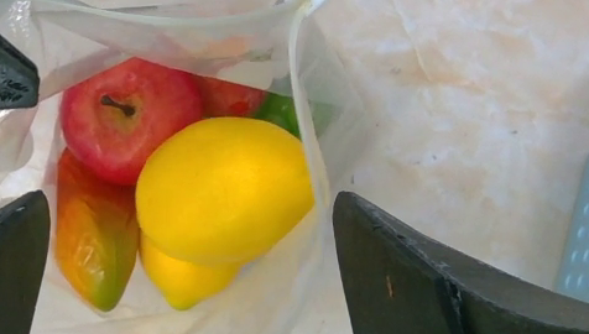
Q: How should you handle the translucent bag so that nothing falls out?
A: Gently, keeping its opening upright.
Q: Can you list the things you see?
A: I see a translucent bag holding a red apple, yellow lemon-like fruits, a red-green fruit and some partly hidden red and green items, plus part of a light-blue perforated object at the right edge.
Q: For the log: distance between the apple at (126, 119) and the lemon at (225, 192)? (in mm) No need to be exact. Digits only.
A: 80
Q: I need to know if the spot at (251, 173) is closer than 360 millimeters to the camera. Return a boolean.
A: True
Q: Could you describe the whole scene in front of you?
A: An open, translucent bag of colorful fruit sits on a pale, marbled surface. Red, yellow and green pieces are visible inside it, and dark gripper parts show around the edges of the view. Part of a light-blue object with holes is at the far right.
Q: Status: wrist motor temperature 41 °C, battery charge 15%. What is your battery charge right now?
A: My battery charge is 15%.
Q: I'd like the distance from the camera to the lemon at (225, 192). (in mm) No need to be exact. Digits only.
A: 215
